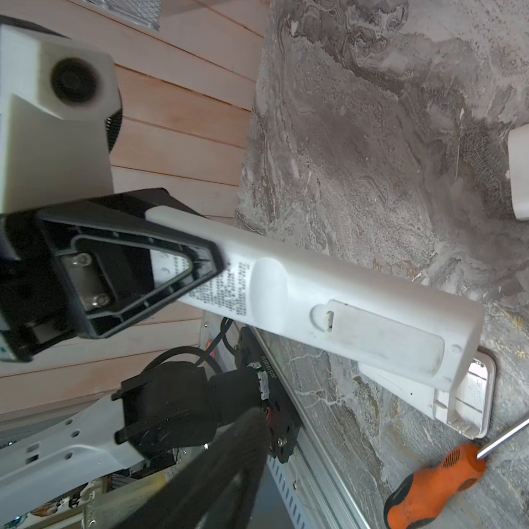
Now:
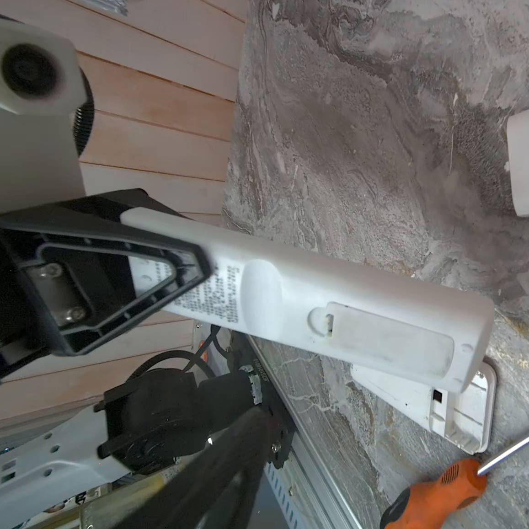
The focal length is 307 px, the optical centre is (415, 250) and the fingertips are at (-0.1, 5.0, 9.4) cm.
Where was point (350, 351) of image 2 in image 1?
[348, 347]
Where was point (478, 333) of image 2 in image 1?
[468, 333]
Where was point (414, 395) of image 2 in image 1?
[419, 384]
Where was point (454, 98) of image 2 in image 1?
[460, 112]
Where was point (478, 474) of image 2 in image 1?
[477, 458]
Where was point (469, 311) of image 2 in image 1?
[460, 313]
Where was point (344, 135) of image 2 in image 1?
[357, 143]
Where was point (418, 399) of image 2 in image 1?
[422, 389]
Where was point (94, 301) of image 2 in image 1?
[118, 290]
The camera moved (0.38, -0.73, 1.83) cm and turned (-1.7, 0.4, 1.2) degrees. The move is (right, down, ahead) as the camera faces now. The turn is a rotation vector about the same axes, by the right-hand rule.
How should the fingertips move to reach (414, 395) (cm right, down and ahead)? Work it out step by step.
Same point in image 1: (419, 384)
Lens distortion: small
Without the rotation = (419, 384) rotated by (1.7, -0.4, -1.2) degrees = (419, 373)
Parallax in y = 373 - 395 = -22 px
Pixels from centre = 373 - 250 = 123 px
Depth = (focal length * move down - pixels from centre * move ahead) / parallax = (307 * (-0.73) - 123 * 1.83) / (-22) = (-224.11 - 225.09) / (-22) = -449.2 / (-22) = 20.4 cm
Right of the camera ~ -0.1 cm
Down from the camera ~ 9.1 cm
Offset = (right, down, depth) - fingertips = (-0.1, 9.1, 20.4) - (-0.1, 5.0, 9.4) = (0.0, 4.1, 11.0) cm
Would the fingertips close on that exact spot? no
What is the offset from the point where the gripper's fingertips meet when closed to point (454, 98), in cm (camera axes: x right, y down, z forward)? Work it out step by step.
Same point in image 1: (460, 112)
Lens distortion: small
Without the rotation = (460, 112) rotated by (1.7, -0.4, -1.2) degrees = (455, 100)
Parallax in y = 100 - 98 = 2 px, too small to triangulate
Estimated depth ~ 20.9 cm
Right of the camera ~ 2.6 cm
Down from the camera ~ -9.7 cm
Offset = (right, down, depth) - fingertips = (2.6, -9.7, 20.9) - (-0.1, 5.0, 9.4) = (2.7, -14.7, 11.5) cm
Would the fingertips close on that exact spot? no
